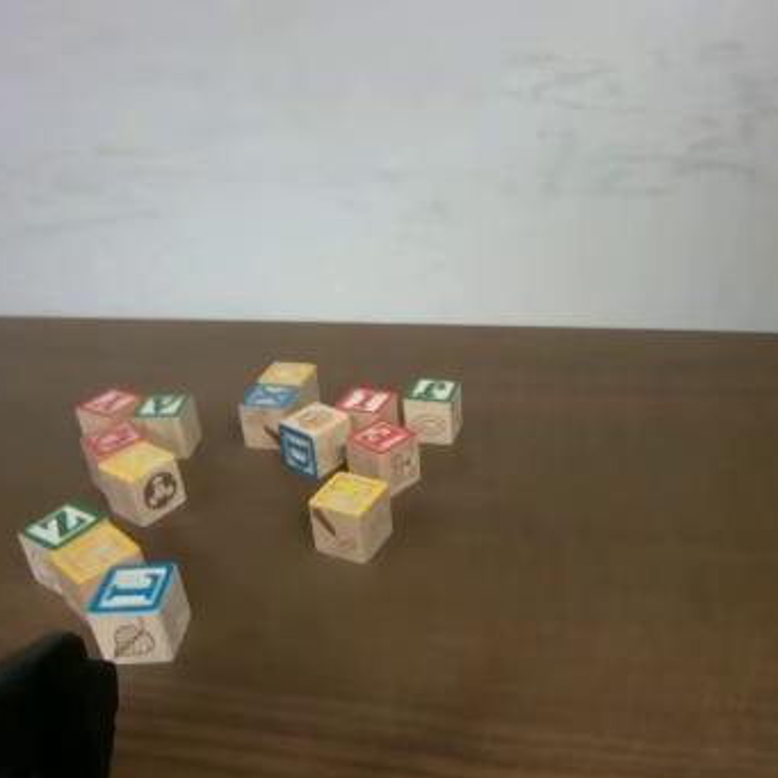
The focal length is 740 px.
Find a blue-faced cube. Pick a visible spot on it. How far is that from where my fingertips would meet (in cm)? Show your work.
Where the fingertips would meet: pixel (455, 680), depth: about 9.5 cm
Blue-faced cube: pixel (140, 603), depth: about 30.7 cm
Ahead = object depth - fingertip depth = 30.7 - 9.5 = 21.2 cm
Right of the fingertips: about -13.2 cm
Down from the fingertips: about 4.6 cm
Straight-line distance = sqrt(ahead^2 + right^2 + down^2) = sqrt(21.2^2 + (-13.2)^2 + 4.6^2) = 25.4 cm
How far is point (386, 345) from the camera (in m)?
0.597
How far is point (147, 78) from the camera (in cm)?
56.2
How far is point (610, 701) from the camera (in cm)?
29.4
